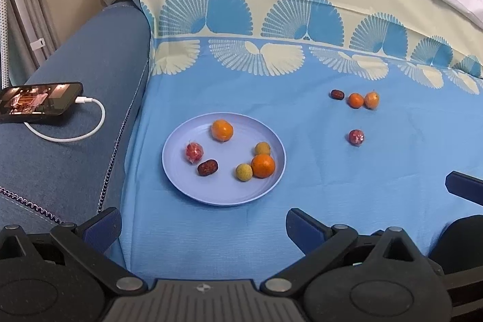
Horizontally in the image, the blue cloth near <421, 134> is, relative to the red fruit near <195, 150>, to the right.
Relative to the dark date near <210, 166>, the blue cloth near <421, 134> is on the right in the image.
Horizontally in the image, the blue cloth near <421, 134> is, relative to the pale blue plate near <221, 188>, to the right.
